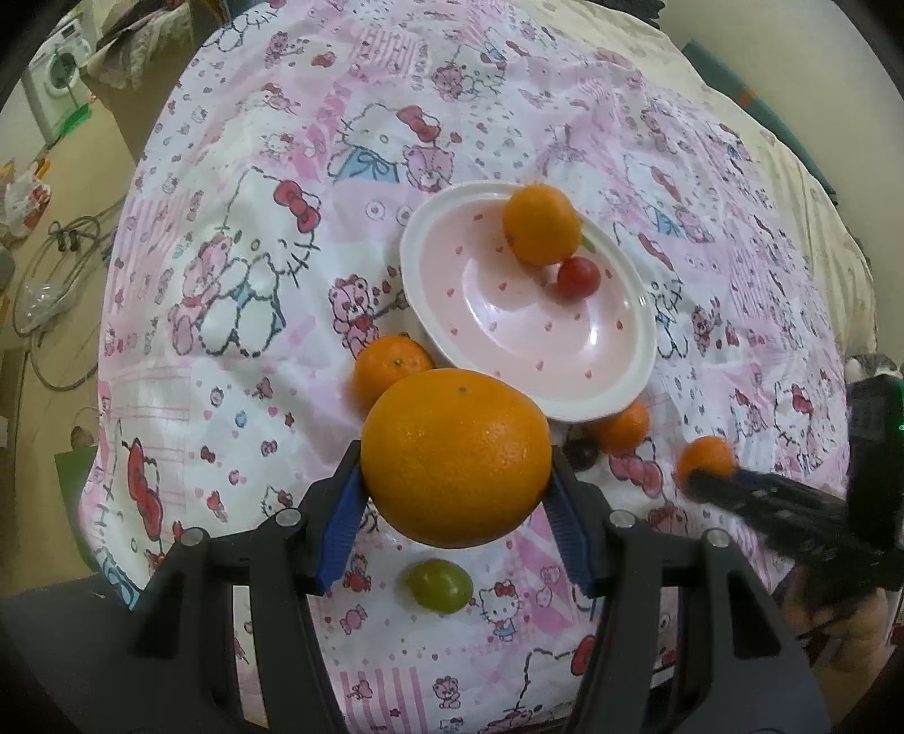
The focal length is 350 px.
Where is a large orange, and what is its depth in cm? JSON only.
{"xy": [456, 449], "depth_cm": 9.0}
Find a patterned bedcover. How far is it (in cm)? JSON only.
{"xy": [303, 136], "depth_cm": 22.3}
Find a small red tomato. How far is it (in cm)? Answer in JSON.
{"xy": [579, 279], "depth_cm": 24.2}
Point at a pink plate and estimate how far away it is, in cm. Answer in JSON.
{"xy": [491, 311], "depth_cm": 23.5}
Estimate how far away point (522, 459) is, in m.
0.10
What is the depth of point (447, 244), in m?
0.24
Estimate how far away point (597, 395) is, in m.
0.21
